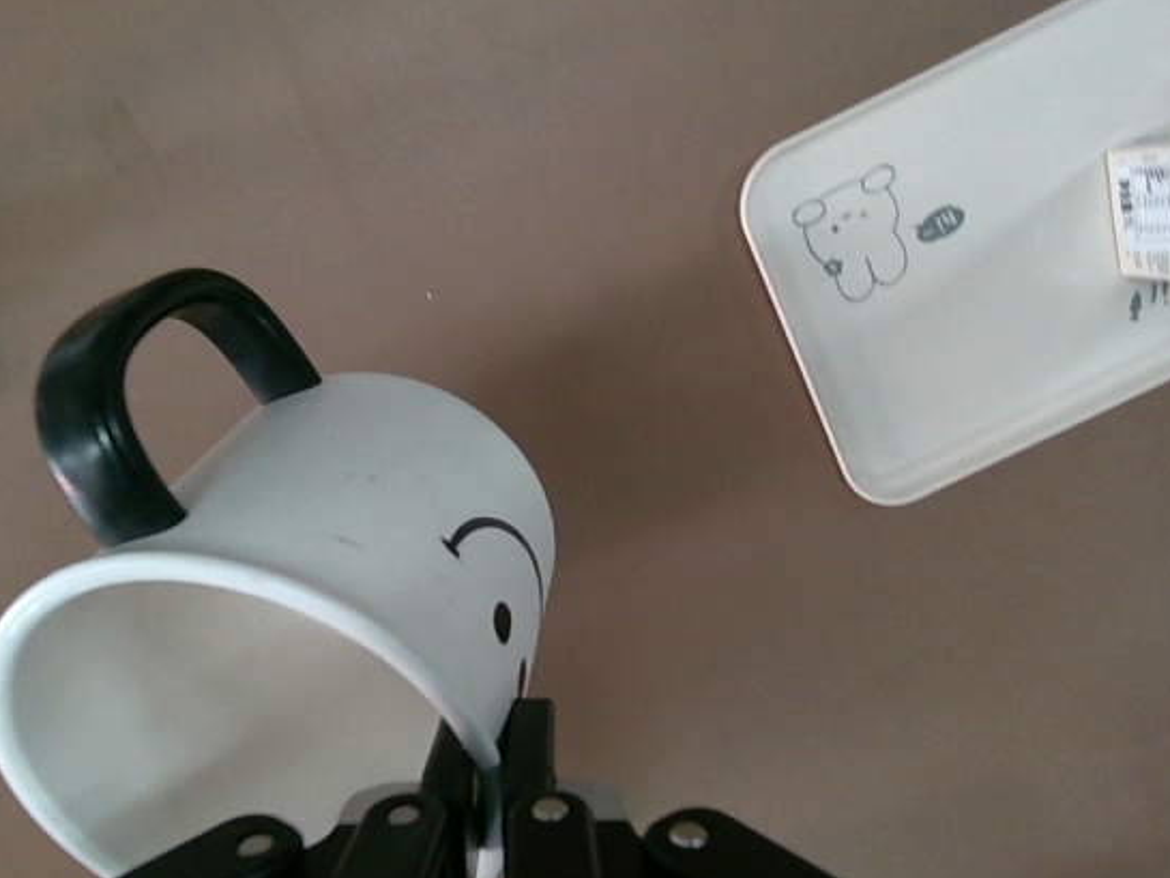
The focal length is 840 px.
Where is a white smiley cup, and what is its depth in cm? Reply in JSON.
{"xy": [271, 636], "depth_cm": 21.2}
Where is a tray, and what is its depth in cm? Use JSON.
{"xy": [928, 230], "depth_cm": 45.7}
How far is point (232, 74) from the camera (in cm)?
41.7
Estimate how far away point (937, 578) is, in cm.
51.4
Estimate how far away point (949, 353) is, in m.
0.476
